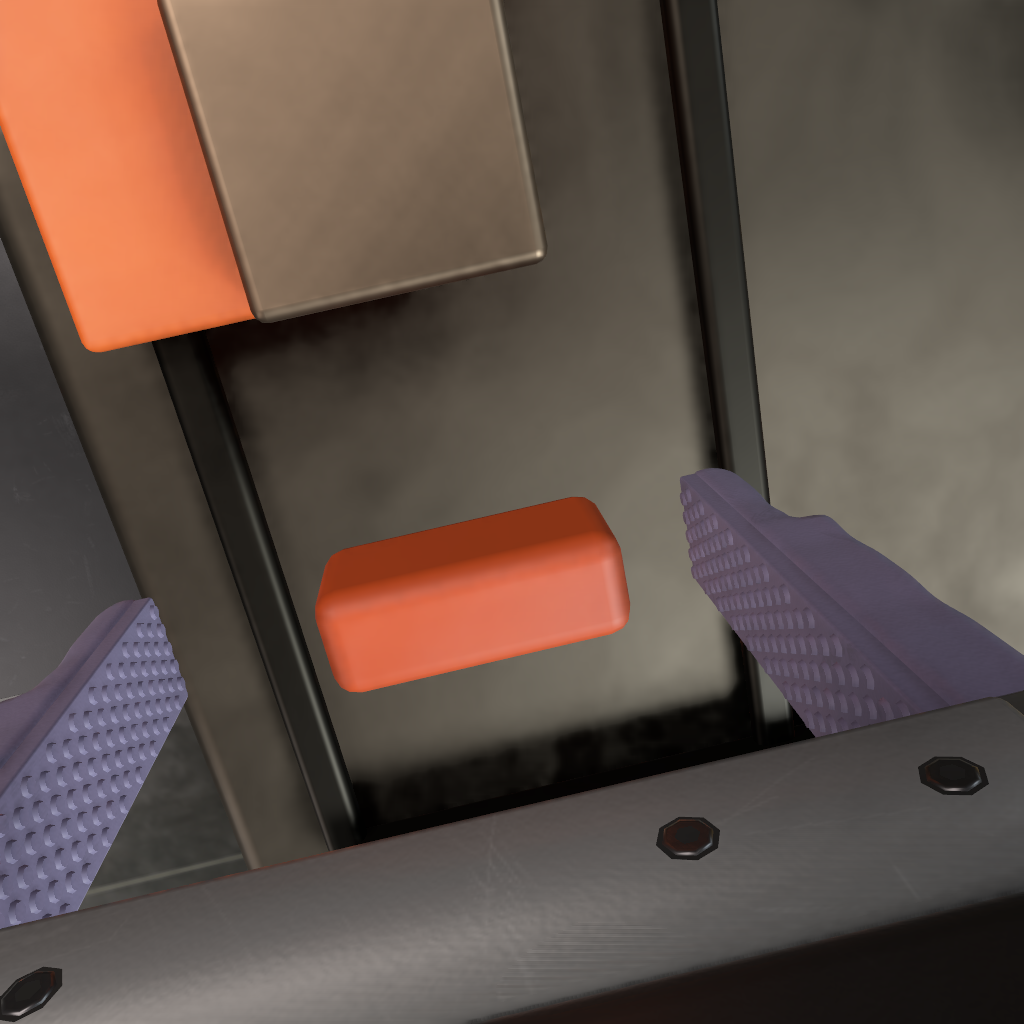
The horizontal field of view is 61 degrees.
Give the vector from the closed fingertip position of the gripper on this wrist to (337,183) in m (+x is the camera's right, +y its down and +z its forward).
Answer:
(-0.015, -0.077, -0.021)

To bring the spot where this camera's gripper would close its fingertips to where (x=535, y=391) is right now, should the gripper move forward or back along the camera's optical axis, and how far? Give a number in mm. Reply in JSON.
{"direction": "forward", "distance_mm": 39}

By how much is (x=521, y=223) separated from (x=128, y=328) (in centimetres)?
8.6

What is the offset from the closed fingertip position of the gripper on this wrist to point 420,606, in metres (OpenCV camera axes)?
(0.000, 0.002, -0.021)

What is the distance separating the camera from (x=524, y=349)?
21.9cm

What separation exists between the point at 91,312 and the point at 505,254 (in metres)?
0.09

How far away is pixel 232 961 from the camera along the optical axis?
6.4cm

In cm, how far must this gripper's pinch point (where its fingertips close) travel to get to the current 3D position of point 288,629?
6.3

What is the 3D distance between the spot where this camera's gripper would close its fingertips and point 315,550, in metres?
0.06

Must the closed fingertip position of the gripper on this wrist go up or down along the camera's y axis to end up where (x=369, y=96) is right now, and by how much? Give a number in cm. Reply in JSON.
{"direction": "up", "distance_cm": 9.1}

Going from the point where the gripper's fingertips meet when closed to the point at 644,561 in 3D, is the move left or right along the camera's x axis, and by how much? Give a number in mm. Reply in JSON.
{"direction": "right", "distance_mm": 54}

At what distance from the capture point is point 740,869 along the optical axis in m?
0.06

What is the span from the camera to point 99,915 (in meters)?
0.07

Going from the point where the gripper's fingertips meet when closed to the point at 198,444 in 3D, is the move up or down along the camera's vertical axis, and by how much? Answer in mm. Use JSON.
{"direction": "up", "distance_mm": 32}

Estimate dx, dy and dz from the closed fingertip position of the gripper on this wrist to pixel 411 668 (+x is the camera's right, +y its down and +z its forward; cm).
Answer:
(-0.2, 1.4, -1.7)

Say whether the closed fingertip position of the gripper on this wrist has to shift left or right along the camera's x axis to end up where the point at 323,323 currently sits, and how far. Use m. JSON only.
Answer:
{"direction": "left", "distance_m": 0.029}

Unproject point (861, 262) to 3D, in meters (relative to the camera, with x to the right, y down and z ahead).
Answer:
(0.088, -0.063, 0.221)

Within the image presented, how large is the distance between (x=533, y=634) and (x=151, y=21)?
0.14 m

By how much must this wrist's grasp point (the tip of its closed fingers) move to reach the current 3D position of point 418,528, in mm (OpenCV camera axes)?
(-8, -11, 48)

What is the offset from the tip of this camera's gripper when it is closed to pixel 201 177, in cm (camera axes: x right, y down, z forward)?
(-4.6, -8.3, -0.7)
